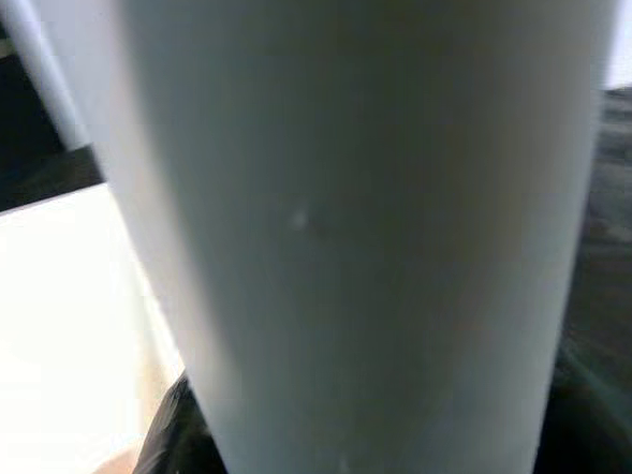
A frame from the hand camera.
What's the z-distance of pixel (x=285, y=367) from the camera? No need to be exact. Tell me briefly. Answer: 6 centimeters from the camera.
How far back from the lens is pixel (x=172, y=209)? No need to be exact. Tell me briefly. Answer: 5 centimeters, roughly.
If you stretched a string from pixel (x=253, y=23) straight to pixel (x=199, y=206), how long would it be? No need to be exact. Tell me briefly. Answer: That's roughly 2 centimeters.
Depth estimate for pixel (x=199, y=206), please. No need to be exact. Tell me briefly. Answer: About 5 centimeters from the camera.
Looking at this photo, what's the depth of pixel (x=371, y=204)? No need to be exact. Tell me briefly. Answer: Around 5 centimeters.
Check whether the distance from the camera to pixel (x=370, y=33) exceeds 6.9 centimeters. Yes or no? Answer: No.
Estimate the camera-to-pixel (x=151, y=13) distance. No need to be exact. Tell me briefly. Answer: Looks like 5 centimeters.
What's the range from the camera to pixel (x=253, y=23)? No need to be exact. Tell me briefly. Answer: Close to 4 centimeters.
